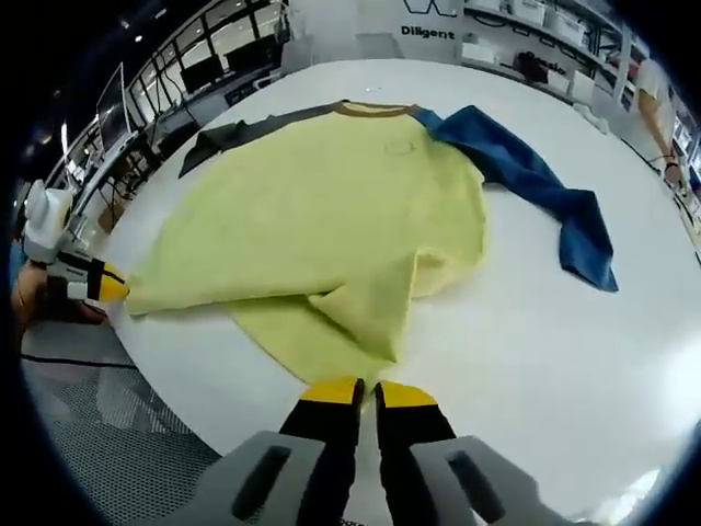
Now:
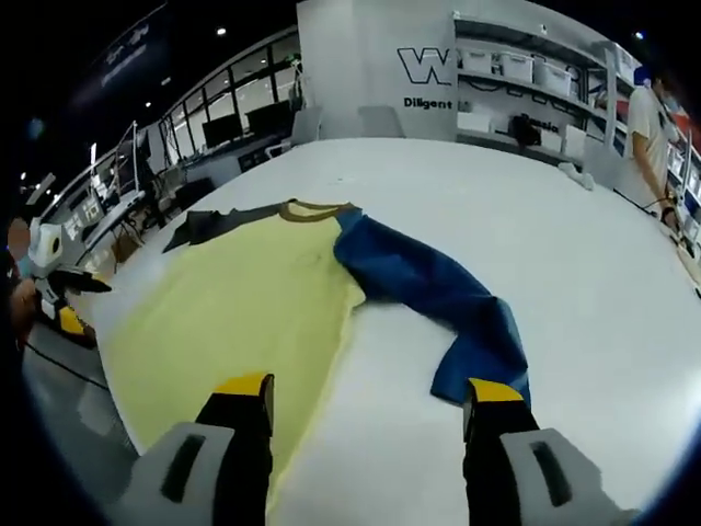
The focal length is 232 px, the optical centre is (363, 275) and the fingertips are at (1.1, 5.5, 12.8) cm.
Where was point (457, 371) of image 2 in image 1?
[577, 250]
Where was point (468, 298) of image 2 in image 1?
[566, 191]
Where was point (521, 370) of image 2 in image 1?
[609, 255]
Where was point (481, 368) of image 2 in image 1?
[589, 250]
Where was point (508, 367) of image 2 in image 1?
[601, 252]
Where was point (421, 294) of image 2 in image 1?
[527, 183]
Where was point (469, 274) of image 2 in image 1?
[554, 174]
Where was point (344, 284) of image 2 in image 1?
[464, 165]
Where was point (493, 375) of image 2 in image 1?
[595, 257]
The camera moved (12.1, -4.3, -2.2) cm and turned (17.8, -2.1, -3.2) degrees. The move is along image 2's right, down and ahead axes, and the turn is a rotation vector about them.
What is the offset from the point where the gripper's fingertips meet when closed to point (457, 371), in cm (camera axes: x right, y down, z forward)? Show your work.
Match in image 1: (577, 250)
Lens distortion: too large to triangulate
Depth ≈ 15.5 cm
Right of the camera ≈ 7.1 cm
Down from the camera ≈ 7.3 cm
Offset = (right, down, depth) - fingertips = (7.1, 7.3, 15.5) - (1.1, 5.5, 12.8) = (6.0, 1.8, 2.7) cm
Between the fingers? no
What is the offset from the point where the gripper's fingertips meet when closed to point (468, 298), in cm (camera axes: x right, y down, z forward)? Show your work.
Match in image 1: (566, 191)
Lens distortion: too large to triangulate
Depth ≈ 17.9 cm
Right of the camera ≈ 8.7 cm
Down from the camera ≈ 2.0 cm
Offset = (right, down, depth) - fingertips = (8.7, 2.0, 17.9) - (1.1, 5.5, 12.8) = (7.6, -3.5, 5.1) cm
Between the fingers? no
